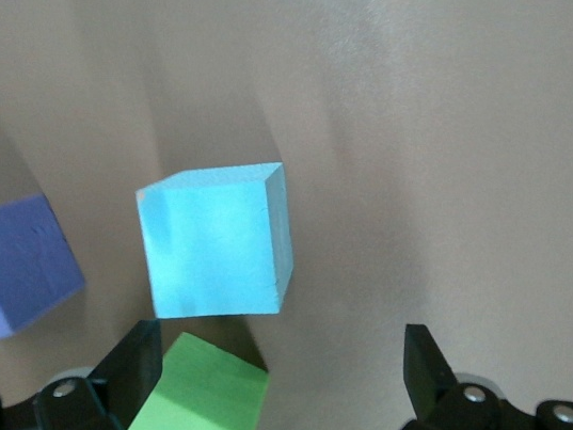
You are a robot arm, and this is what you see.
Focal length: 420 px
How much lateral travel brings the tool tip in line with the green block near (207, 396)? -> left by 0.044 m
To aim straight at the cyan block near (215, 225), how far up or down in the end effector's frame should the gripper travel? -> up by 0.044 m
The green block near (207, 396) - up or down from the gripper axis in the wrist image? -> down
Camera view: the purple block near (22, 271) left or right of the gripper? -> left
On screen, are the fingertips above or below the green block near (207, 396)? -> above
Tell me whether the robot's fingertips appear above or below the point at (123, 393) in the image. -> above
